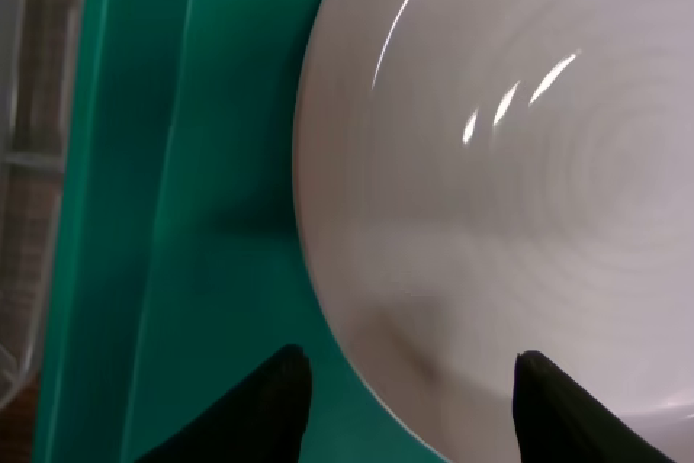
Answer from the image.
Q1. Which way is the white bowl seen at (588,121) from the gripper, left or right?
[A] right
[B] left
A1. [A] right

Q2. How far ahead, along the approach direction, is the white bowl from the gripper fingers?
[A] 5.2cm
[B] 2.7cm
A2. [A] 5.2cm

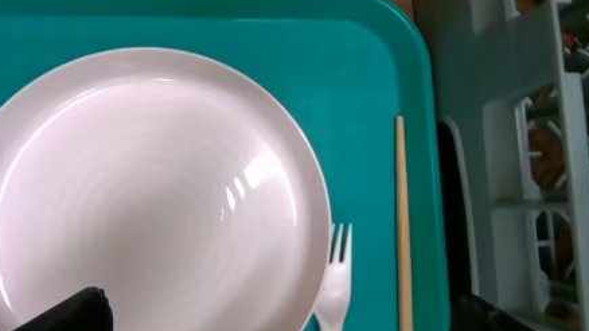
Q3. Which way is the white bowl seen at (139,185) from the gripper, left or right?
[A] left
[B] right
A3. [A] left

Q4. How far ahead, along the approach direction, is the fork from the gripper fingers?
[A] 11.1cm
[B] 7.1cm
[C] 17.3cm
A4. [A] 11.1cm

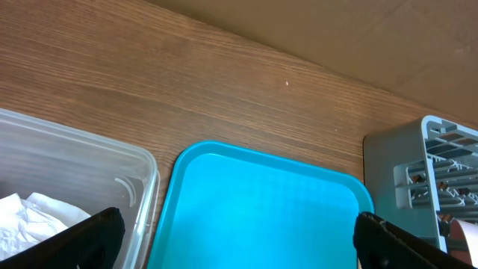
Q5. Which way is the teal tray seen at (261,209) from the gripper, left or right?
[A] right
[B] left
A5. [A] right

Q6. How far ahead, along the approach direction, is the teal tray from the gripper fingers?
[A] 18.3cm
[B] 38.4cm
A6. [A] 18.3cm

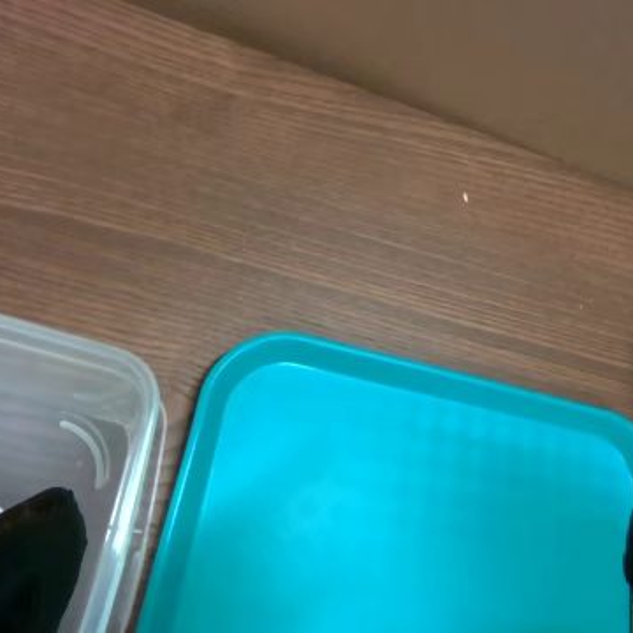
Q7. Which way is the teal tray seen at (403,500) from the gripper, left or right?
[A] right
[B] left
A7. [A] right

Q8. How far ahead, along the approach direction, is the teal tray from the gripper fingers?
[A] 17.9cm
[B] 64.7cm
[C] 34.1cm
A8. [A] 17.9cm

